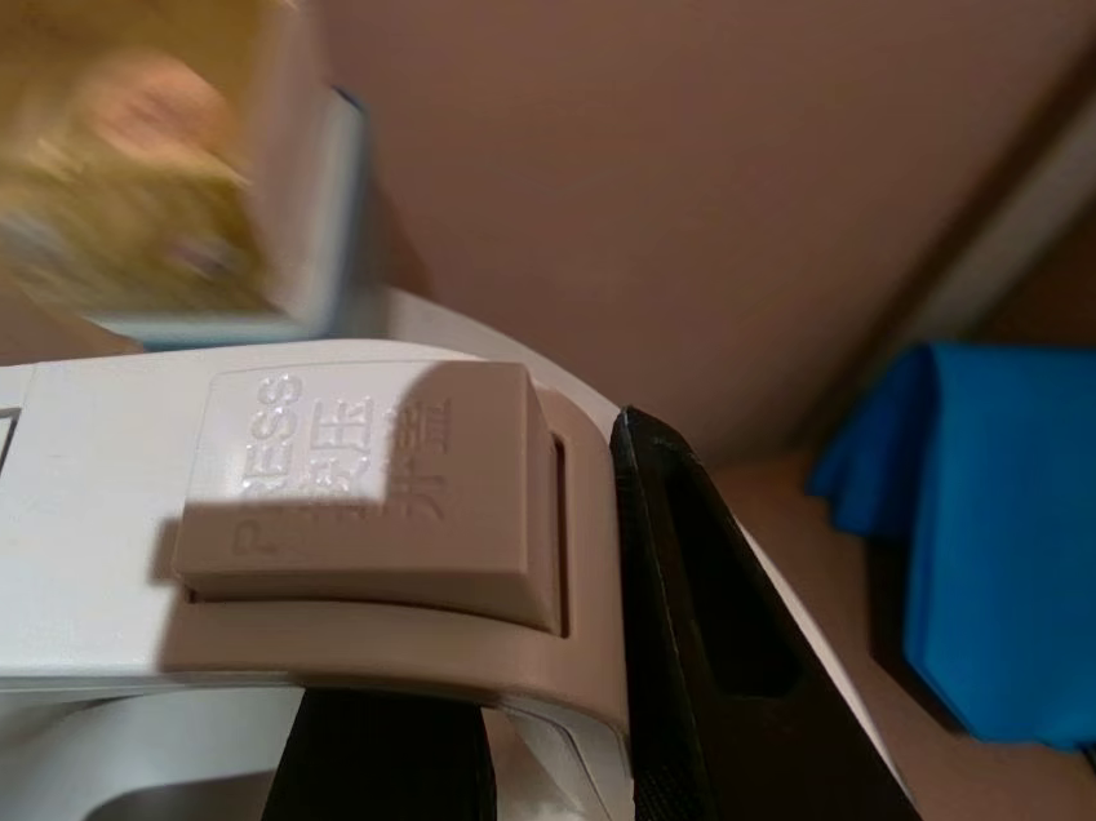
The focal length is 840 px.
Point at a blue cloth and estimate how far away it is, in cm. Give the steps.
Location: (1078, 475)
Opposite edges: (1054, 350), (1054, 744)
Apparent size = 744 − 350 = 394 px
Actual size ≈ 24.2 cm
Depth = focal length × actual size / apparent size = 840 × 24.2 / 394 = 51.6 cm
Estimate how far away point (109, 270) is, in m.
0.235
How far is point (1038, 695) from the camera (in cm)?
49.9
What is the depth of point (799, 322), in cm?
57.4
